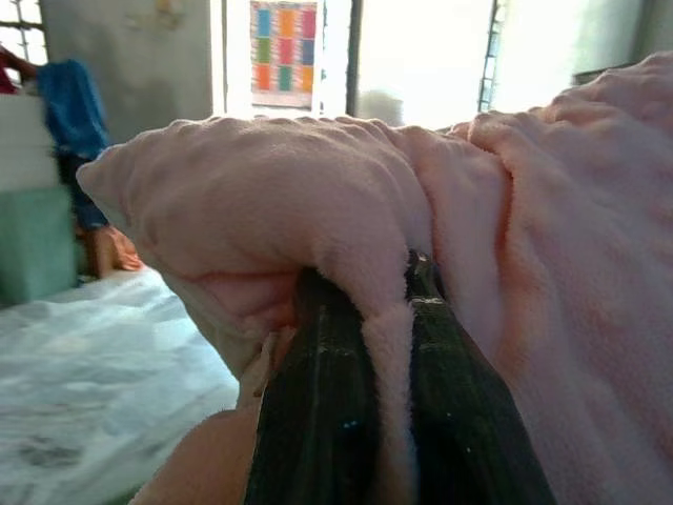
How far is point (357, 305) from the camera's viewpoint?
6.9cm

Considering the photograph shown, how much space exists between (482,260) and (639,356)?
40 millimetres

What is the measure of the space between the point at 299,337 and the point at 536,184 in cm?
8.8

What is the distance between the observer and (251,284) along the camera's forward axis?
0.104 m

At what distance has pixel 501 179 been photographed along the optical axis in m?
0.126

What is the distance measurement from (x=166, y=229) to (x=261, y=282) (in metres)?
0.030

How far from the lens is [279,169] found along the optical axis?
0.083m

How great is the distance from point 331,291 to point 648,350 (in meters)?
0.075

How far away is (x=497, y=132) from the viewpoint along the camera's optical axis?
0.146 metres

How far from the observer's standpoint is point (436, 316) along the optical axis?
0.066 metres

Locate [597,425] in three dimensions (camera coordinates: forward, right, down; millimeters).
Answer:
(85, 51, 33)

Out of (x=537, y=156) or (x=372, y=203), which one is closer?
(x=372, y=203)

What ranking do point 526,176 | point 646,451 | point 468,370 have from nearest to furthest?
point 468,370
point 646,451
point 526,176

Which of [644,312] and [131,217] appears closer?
[644,312]

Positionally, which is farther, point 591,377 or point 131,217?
point 131,217

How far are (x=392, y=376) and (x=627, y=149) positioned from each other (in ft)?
0.439

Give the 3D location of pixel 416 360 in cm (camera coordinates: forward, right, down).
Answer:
(6.1, 1.0, 1.5)

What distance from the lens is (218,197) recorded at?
0.092 meters

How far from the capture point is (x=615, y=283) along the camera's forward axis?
0.336 feet

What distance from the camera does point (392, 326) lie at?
2.51 inches

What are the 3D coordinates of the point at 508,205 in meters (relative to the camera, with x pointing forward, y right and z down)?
(0.120, 0.047, -0.015)

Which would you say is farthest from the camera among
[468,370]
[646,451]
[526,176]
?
[526,176]

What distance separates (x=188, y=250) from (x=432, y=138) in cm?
8.0
